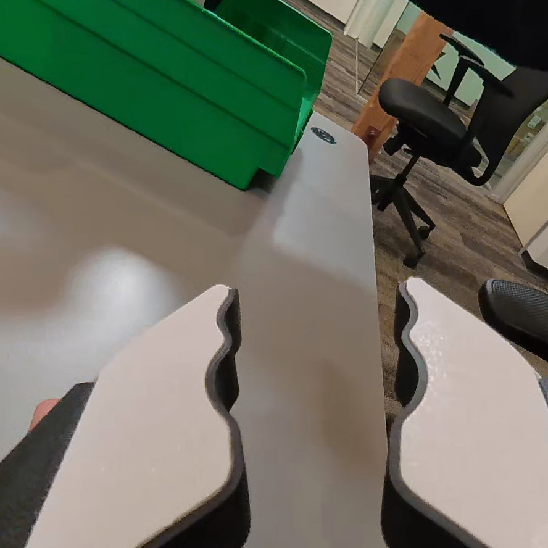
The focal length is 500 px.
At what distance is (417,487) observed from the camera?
0.067 metres

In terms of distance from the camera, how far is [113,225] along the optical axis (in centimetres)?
29.7

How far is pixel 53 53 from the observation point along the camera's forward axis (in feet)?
1.230

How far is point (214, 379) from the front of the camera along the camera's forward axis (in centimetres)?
9.3

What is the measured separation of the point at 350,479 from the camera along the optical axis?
22.6 cm

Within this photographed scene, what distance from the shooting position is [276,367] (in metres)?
0.264
